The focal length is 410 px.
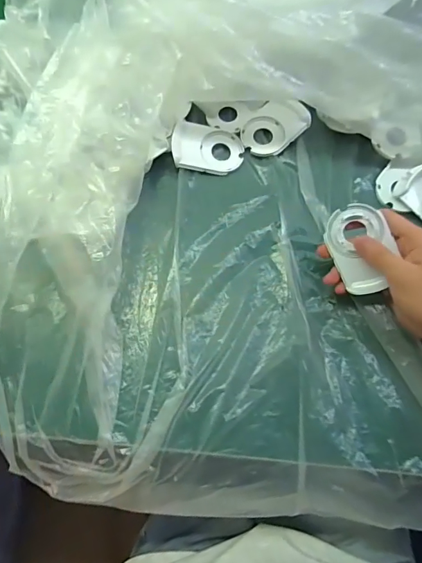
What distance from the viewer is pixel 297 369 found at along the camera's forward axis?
0.378 m

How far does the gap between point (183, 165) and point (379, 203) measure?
22.7 cm

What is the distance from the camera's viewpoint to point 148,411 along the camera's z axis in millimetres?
377

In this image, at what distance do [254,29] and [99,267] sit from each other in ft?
0.898

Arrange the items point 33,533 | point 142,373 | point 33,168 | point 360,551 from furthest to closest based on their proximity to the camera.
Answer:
point 33,533, point 360,551, point 142,373, point 33,168

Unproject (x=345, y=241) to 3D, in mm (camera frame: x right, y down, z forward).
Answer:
(128, -39, 388)

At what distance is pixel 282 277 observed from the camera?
42.2 centimetres

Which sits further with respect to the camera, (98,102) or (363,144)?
(363,144)

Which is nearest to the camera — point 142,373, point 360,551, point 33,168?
point 33,168

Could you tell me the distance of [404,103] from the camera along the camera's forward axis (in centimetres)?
43.6

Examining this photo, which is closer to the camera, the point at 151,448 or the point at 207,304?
the point at 151,448

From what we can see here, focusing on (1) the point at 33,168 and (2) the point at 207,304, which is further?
(2) the point at 207,304

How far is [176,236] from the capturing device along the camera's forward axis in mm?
425

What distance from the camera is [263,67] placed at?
1.289 ft

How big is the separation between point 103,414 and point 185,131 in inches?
12.34

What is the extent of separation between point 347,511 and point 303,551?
7.8cm

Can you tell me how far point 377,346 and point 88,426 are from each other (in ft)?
0.920

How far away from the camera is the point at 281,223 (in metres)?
0.429

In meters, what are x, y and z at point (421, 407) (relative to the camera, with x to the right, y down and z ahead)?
(0.194, 0.115, 0.388)

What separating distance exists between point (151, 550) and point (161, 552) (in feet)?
0.044

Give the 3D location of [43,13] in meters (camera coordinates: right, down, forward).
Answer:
(-0.171, -0.272, 0.393)

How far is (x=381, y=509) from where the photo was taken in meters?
0.380

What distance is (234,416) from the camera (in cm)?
37.3
